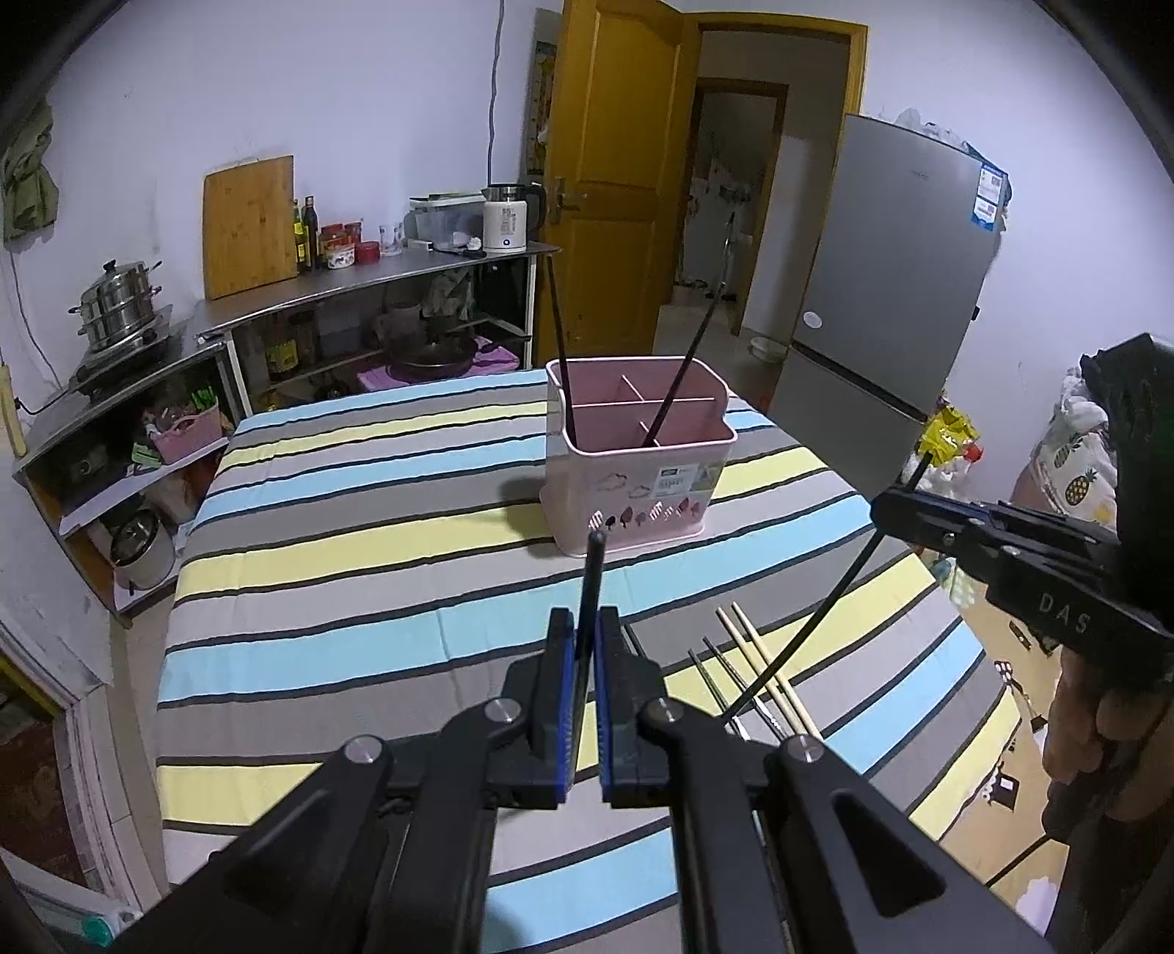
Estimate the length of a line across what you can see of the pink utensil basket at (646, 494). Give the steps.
True span: about 16.7 cm
Edge pixels: (635, 358), (639, 545)
Span in the image = sqrt((639 - 635)^2 + (545 - 358)^2) = 187 px
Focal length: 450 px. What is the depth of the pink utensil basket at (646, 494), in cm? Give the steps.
Distance = focal length * true span / span in the image = 450 * 16.7 / 187 = 40.2 cm
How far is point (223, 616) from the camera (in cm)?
28.2
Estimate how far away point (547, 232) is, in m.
1.433
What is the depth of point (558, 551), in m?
0.390
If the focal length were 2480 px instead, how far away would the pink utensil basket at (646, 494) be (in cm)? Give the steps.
Distance = focal length * true span / span in the image = 2480 * 16.7 / 187 = 221.5 cm
